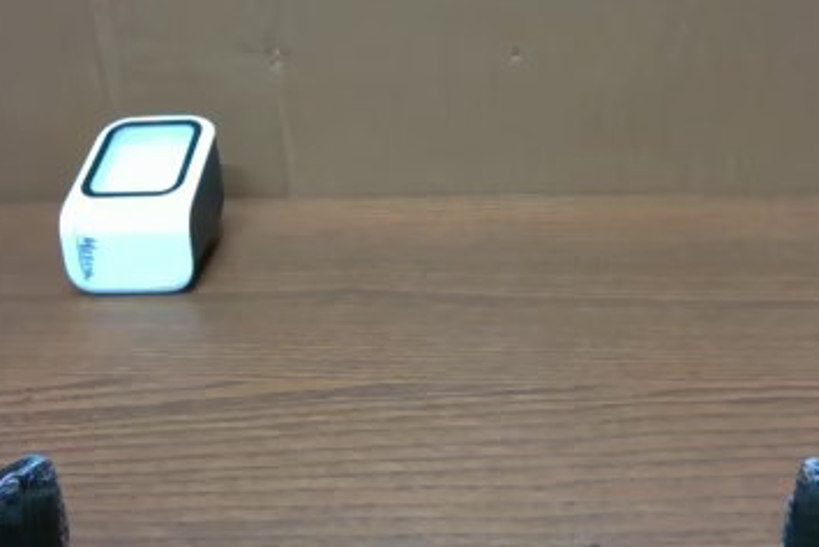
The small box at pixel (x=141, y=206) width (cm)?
Close to 11 centimetres.
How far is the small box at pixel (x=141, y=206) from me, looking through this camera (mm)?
Roughly 498 millimetres from the viewpoint.
